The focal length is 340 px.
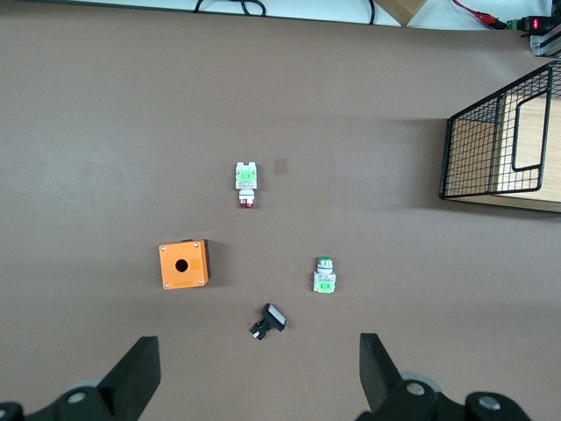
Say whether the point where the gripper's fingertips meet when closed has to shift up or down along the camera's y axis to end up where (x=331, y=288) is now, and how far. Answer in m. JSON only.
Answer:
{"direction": "down", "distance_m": 0.076}

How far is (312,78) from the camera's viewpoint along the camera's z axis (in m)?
0.643

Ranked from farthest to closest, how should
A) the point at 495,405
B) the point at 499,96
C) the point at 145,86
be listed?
the point at 145,86, the point at 499,96, the point at 495,405

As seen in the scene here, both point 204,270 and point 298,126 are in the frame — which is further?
point 298,126

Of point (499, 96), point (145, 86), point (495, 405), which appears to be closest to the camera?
point (495, 405)

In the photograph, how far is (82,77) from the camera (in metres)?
0.634

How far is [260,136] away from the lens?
0.643 metres

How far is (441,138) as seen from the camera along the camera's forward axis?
65.0cm

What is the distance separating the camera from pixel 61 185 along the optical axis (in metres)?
0.636

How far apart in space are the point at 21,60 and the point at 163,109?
0.279 metres

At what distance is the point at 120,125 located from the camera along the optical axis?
0.637 meters

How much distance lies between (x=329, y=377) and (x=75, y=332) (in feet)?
1.613

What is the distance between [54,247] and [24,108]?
268 mm

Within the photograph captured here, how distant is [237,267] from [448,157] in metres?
0.455

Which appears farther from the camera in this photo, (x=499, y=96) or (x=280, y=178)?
(x=280, y=178)

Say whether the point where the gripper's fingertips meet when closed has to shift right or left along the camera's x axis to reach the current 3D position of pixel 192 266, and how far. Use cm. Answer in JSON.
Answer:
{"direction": "left", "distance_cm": 14.6}

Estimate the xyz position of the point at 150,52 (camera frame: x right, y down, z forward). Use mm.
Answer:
(-251, -306, 636)

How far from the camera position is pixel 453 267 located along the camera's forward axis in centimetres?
65.4

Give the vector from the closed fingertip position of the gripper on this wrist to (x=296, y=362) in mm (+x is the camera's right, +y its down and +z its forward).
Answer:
(36, 223, 486)

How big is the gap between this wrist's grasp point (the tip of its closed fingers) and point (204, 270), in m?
0.446

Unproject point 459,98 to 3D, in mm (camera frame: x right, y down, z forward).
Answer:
(340, -223, 650)

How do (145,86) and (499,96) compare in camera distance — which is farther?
(145,86)

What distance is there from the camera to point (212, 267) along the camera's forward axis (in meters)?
0.645

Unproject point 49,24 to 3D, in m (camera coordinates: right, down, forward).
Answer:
(-0.438, -0.354, 0.631)

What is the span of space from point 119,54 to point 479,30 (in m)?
0.690

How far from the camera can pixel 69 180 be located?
0.637 meters

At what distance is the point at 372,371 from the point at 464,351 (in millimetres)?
650
